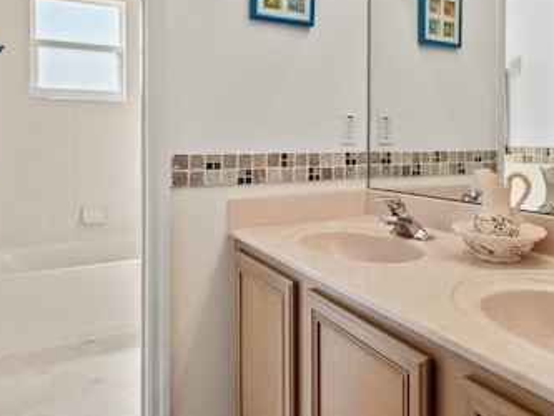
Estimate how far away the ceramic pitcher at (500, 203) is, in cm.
113.5
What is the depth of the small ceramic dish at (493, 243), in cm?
110.7
